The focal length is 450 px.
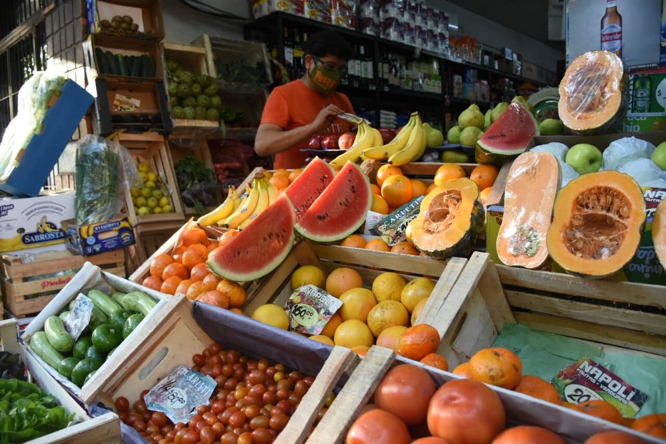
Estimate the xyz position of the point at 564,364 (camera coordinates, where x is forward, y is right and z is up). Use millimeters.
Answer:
(1182, 601, -370)

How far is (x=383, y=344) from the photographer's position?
128 centimetres

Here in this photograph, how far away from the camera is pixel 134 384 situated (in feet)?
4.79

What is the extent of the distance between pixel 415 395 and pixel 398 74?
5.40 meters

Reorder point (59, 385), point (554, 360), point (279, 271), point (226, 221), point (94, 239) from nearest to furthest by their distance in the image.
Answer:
1. point (554, 360)
2. point (59, 385)
3. point (279, 271)
4. point (226, 221)
5. point (94, 239)

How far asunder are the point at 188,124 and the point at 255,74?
2.92ft

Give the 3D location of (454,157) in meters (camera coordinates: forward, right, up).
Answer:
(2.11, 0.56, 0.30)

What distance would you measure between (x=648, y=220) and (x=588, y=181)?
179 millimetres

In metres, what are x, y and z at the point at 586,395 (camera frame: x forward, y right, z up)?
(1.05, 0.59, -0.40)

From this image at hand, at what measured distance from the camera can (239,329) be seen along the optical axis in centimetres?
140

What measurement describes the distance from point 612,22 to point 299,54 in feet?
10.2

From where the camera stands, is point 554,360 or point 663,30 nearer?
point 554,360

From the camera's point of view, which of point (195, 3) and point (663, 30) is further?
point (195, 3)

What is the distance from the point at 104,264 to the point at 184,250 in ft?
5.19

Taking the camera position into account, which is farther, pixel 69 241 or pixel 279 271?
pixel 69 241

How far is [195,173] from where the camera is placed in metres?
4.15

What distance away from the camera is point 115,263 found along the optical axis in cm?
338

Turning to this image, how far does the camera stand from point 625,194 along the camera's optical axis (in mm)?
1109

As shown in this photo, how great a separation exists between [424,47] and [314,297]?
5338mm

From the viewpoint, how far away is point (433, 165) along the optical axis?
2066 millimetres

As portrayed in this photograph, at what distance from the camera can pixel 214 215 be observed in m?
2.39

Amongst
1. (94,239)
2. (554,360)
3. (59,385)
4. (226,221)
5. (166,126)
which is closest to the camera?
(554,360)

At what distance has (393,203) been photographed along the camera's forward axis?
1.99m
